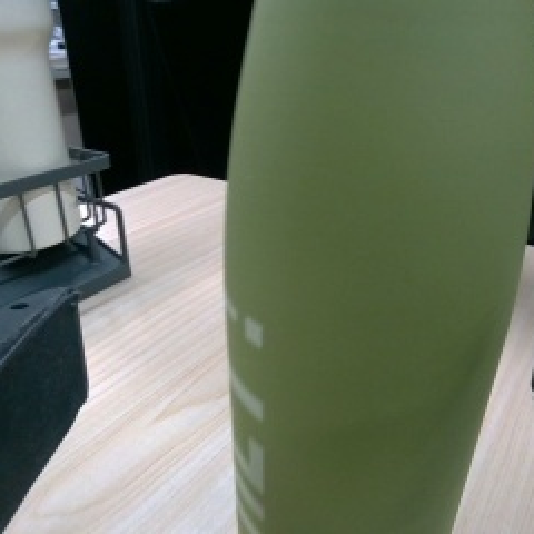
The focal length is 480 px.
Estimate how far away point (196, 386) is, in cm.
28.4
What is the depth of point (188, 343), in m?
0.322
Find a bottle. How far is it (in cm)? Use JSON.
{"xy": [379, 256], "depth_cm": 8.7}
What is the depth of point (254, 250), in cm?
9.9
